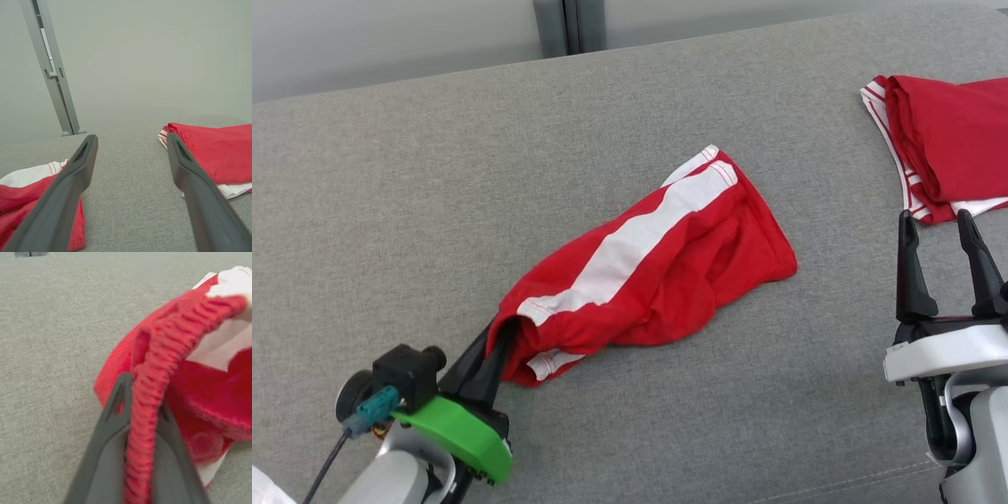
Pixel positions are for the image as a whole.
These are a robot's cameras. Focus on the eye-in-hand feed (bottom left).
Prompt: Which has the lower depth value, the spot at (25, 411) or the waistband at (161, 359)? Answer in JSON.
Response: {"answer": "waistband at (161, 359)"}

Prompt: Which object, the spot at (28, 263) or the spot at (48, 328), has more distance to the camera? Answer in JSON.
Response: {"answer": "spot at (28, 263)"}

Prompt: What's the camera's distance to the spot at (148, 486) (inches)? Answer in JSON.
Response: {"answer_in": 2.7}

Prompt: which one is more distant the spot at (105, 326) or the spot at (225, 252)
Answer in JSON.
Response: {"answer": "spot at (225, 252)"}

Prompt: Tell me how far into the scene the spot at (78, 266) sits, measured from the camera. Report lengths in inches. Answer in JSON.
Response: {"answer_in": 12.7}

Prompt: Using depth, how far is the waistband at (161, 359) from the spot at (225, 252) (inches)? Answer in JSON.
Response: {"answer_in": 18.5}

